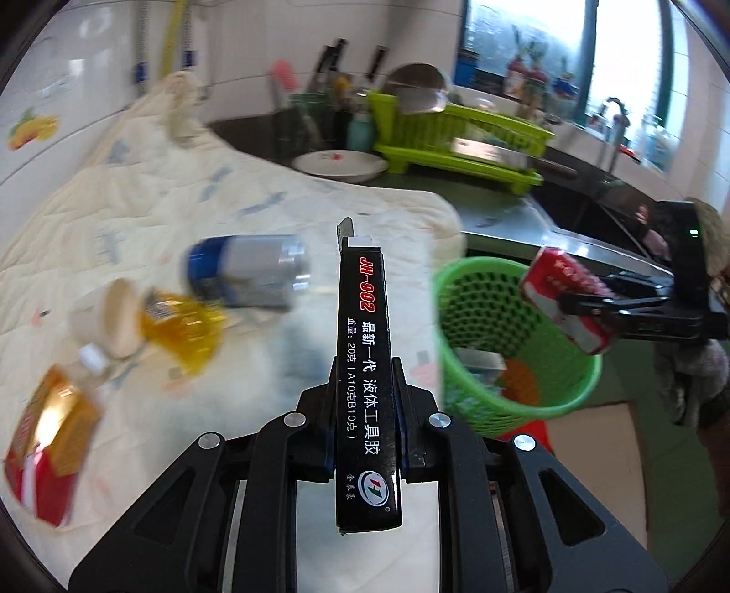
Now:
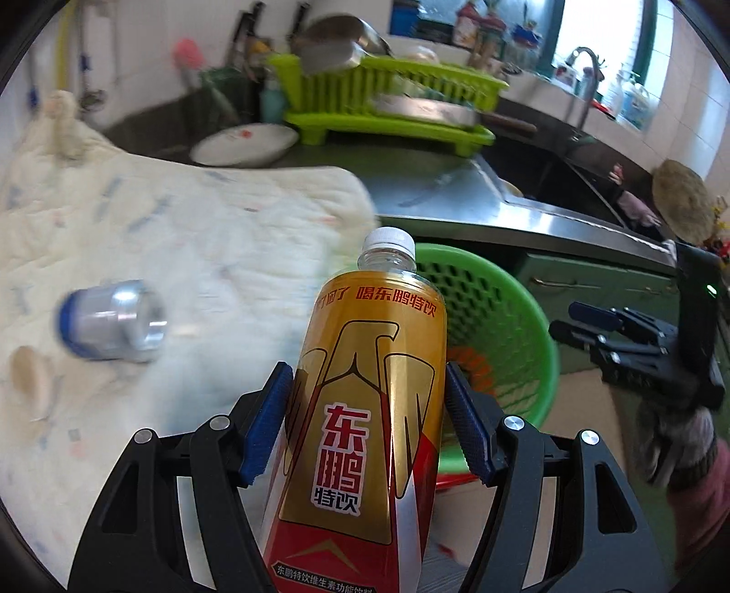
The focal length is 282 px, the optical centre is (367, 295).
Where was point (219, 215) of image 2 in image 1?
[335, 213]
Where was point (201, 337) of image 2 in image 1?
hidden
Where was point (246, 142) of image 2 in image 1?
[337, 163]
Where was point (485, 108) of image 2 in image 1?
[536, 154]
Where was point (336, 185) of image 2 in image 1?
[432, 205]
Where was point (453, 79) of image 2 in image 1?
[513, 129]
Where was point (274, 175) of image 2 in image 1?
[376, 191]
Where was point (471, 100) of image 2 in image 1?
[526, 147]
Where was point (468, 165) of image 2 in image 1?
[521, 203]
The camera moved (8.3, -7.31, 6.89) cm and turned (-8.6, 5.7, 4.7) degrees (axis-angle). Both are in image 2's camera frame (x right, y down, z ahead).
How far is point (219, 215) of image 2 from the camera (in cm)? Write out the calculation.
In image 1: (335, 213)
Lens distortion: too large to triangulate
Estimated depth ≈ 29.7 cm
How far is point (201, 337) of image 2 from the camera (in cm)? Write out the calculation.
In image 1: hidden, so can't triangulate
Estimated depth ≈ 20.3 cm
